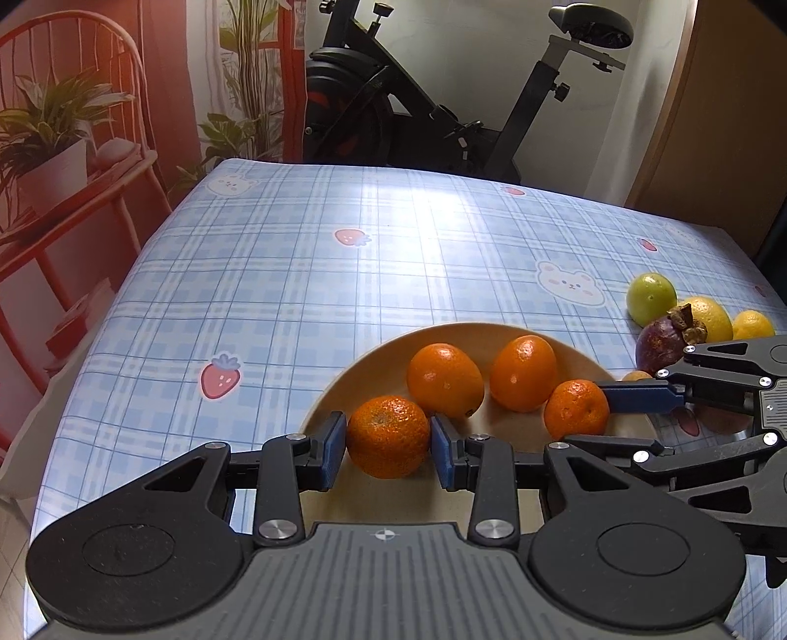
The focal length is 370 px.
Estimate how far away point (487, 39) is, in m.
0.871
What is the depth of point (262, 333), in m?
0.223
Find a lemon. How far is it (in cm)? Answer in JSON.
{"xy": [701, 307], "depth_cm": 21.2}
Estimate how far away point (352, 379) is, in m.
0.177
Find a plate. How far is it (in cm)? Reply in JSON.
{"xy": [359, 496], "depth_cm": 15.5}
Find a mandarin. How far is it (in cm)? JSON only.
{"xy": [386, 441], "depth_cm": 13.6}
